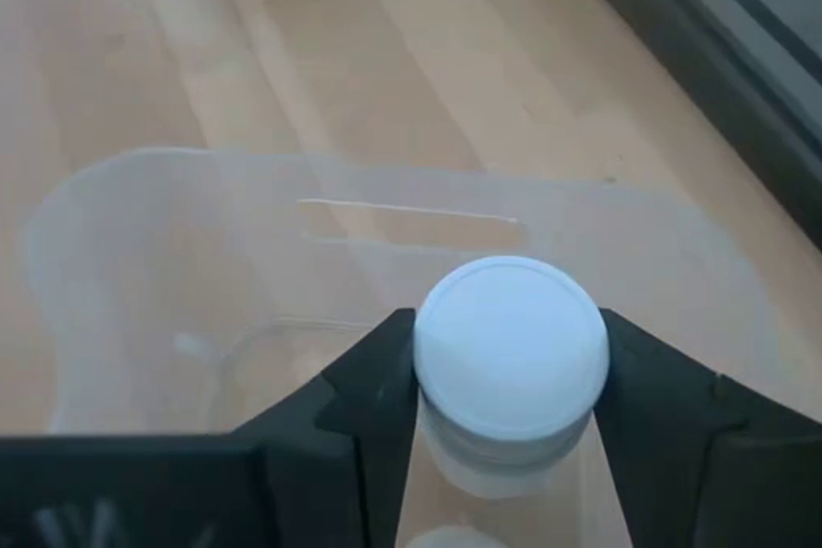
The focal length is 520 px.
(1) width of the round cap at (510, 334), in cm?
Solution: 3.5 centimeters.
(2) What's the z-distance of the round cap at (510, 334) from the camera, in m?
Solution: 0.098 meters.
